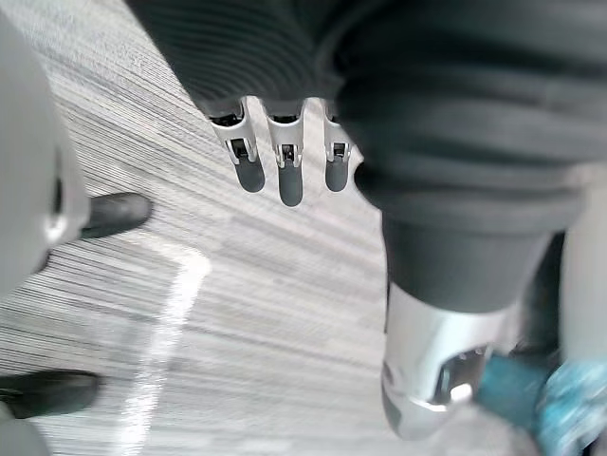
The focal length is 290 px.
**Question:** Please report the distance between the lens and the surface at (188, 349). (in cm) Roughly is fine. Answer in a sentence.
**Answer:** The surface at (188, 349) has a depth from the camera of 51 cm.

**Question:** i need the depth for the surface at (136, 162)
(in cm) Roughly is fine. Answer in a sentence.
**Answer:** The surface at (136, 162) is at a depth of 47 cm.

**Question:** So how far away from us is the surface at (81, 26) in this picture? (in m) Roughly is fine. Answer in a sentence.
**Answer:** In this image, the depth of the surface at (81, 26) is roughly 0.44 m.

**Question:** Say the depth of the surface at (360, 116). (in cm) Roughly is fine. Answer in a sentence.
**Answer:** The surface at (360, 116) sits 6 cm from the camera.

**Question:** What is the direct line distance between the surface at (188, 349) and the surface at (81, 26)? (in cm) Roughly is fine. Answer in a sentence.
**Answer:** The real-world distance between the surface at (188, 349) and the surface at (81, 26) is approximately 54 cm.

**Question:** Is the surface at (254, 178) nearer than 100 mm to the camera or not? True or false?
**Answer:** false

